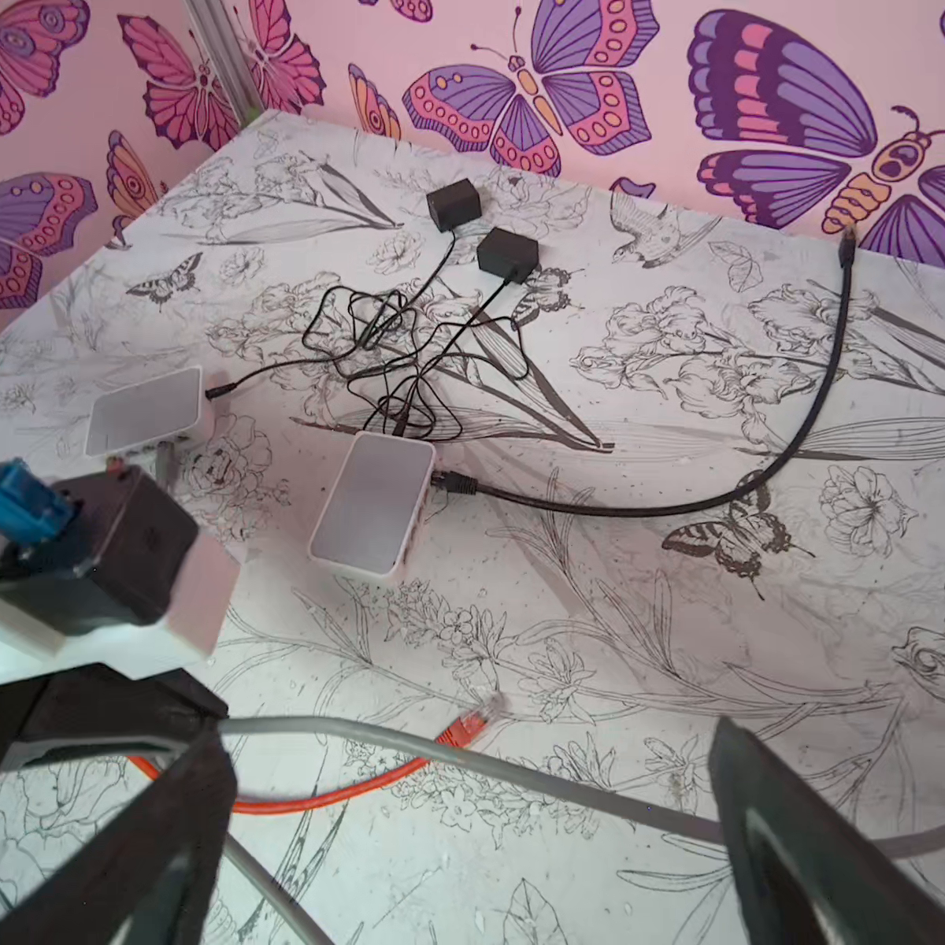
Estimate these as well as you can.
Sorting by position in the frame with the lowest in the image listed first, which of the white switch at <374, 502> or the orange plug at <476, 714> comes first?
the orange plug

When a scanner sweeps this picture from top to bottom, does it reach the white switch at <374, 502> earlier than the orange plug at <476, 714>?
yes

